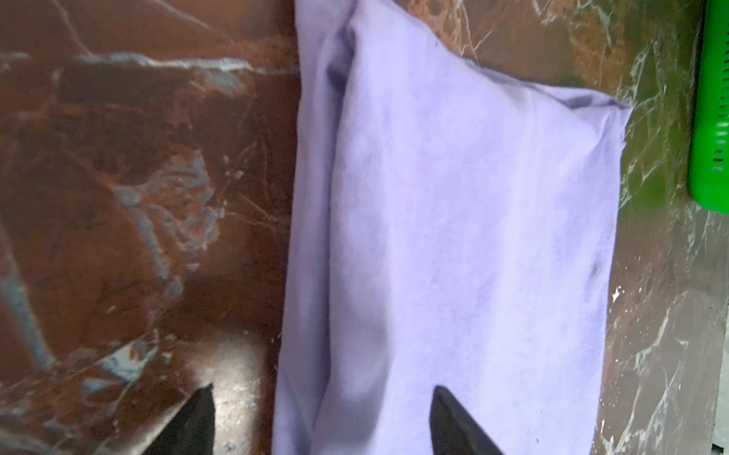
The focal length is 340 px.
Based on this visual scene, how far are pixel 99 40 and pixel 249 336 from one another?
0.285 ft

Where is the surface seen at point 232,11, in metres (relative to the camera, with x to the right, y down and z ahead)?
(-0.038, -0.059, 0.093)

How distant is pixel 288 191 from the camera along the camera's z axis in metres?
0.111

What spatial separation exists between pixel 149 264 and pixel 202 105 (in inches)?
1.73

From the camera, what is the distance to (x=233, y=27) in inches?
3.68

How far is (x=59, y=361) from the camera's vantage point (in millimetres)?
77

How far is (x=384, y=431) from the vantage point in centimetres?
12.2

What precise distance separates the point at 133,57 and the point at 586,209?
0.725ft

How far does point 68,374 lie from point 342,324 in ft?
0.235

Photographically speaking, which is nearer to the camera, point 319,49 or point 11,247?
point 11,247

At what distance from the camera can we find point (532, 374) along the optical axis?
0.187 m

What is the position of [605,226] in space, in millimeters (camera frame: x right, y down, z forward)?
(138, -1, 221)

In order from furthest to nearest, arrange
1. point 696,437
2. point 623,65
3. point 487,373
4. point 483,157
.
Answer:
point 696,437 > point 623,65 > point 487,373 > point 483,157

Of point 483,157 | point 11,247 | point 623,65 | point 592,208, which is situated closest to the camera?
point 11,247

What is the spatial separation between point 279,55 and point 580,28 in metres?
0.200

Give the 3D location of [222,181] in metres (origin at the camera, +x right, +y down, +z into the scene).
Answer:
(-0.042, -0.013, 0.097)

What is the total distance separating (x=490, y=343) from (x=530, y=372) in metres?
0.043

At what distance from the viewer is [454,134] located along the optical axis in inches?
5.07

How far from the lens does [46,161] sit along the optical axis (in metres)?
0.071

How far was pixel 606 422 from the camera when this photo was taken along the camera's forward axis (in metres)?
0.313

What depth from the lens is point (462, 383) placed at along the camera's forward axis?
0.498 ft

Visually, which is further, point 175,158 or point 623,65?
point 623,65

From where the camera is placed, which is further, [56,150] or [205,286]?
[205,286]
